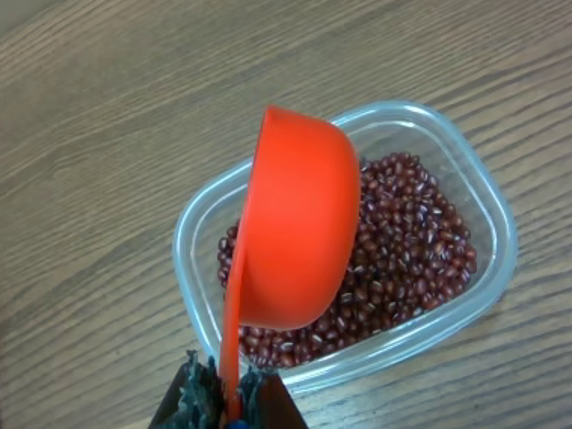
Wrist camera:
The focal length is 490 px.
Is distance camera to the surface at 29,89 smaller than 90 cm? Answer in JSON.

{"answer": true}

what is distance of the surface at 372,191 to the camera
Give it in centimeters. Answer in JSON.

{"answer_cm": 28.3}

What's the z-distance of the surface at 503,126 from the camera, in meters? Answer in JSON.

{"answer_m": 0.317}

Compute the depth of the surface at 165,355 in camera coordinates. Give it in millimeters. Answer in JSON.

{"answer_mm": 314}

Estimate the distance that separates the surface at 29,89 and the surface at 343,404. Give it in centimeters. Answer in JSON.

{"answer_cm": 35.9}

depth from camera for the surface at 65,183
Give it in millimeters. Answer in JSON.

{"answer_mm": 371}

